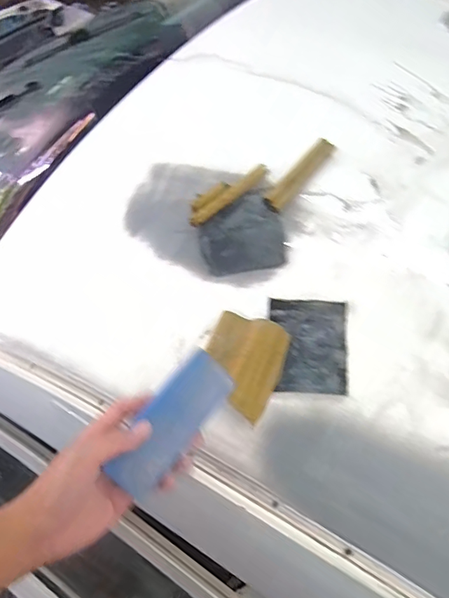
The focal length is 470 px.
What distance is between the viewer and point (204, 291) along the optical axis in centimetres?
60.3

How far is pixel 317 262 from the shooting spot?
0.60m

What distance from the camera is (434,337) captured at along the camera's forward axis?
549 millimetres

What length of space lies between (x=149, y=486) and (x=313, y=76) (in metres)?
0.67

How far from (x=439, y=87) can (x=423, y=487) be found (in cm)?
58.5

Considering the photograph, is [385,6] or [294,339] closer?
[294,339]

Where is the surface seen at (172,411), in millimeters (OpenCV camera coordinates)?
(-49, 107, 448)

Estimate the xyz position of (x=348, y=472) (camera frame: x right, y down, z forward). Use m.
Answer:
(0.133, 0.187, 0.506)

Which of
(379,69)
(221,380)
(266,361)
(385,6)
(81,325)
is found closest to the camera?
(221,380)

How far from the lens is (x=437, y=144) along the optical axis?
2.199 feet

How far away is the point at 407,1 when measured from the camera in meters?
0.87

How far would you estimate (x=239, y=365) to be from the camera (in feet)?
1.74

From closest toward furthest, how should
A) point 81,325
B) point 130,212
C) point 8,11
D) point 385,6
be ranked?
point 81,325 < point 130,212 < point 385,6 < point 8,11

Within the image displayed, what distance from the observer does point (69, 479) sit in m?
0.39

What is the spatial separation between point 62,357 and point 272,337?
26.7 cm

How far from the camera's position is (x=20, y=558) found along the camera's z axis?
1.205 ft

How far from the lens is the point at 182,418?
0.45m

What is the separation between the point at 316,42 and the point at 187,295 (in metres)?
0.52

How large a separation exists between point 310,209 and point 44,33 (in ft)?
4.41

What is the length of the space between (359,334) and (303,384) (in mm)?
93

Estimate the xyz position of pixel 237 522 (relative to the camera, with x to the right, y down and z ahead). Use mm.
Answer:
(14, 244, 514)

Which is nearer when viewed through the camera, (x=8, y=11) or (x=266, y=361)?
(x=266, y=361)

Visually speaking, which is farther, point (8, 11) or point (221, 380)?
point (8, 11)
